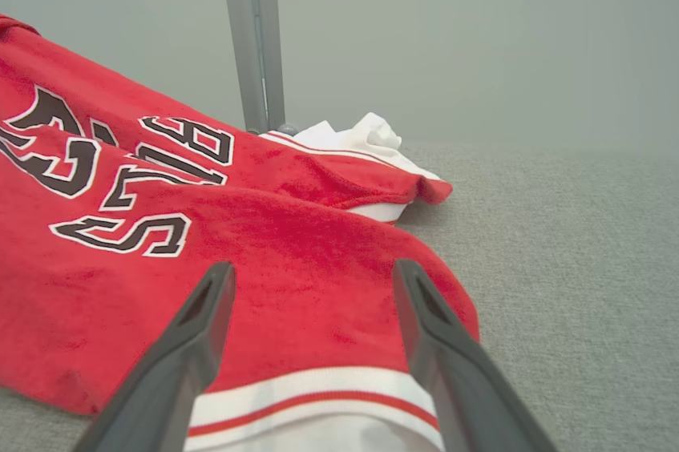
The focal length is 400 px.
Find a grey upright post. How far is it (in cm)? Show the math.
Pixel: (256, 42)
Edge pixels: (233, 45), (279, 40)
Apparent size = sqrt((279 - 233)^2 + (45 - 40)^2) = 46 px
Real size ≈ 5.7 cm
Distance from the camera = focal length * real size / apparent size = 400 * 5.7 / 46 = 49.6 cm
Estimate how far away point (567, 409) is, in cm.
15.9
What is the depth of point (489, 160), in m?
0.317
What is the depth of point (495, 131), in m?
0.516
